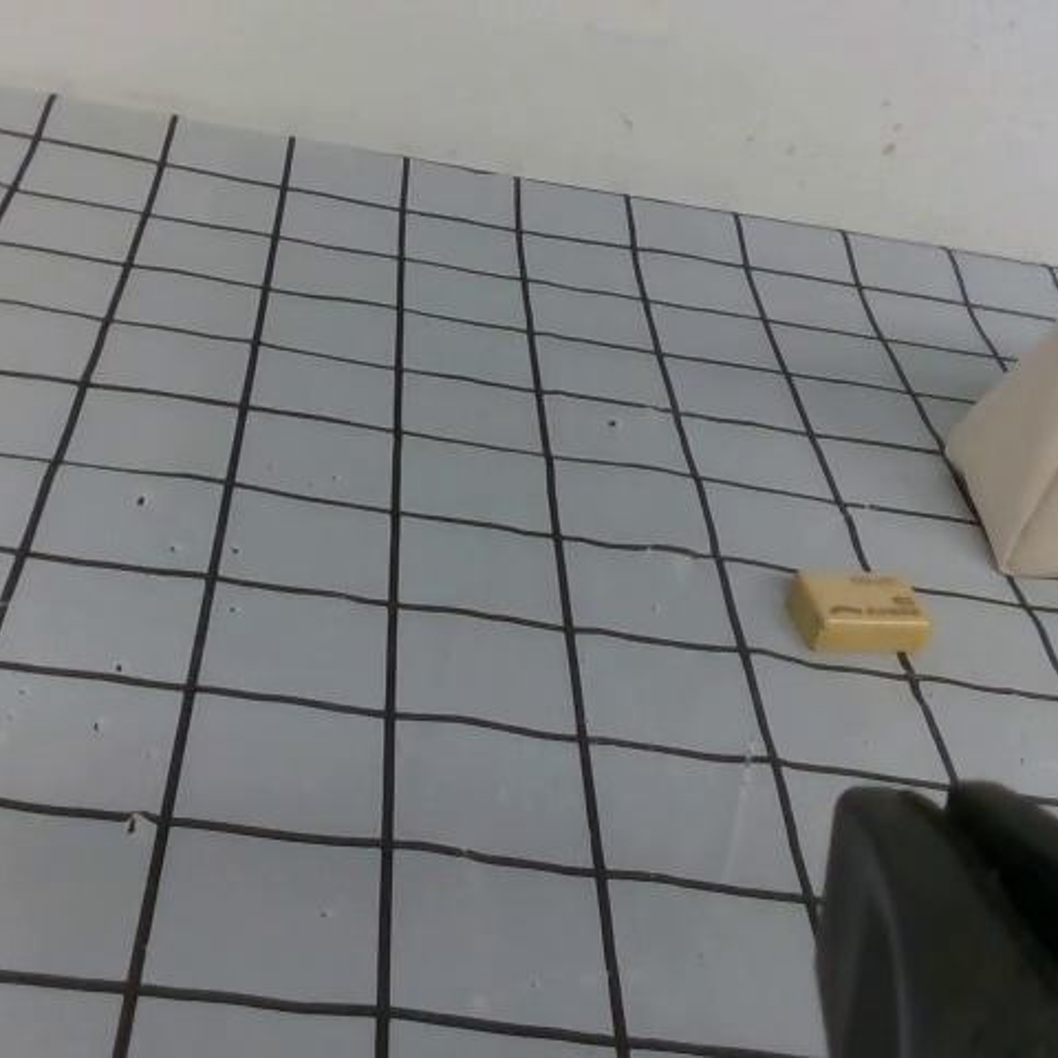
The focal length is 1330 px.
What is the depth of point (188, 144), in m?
0.57
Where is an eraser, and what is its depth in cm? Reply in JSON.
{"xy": [845, 611], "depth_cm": 37.5}
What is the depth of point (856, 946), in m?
0.10
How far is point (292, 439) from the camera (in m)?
0.41
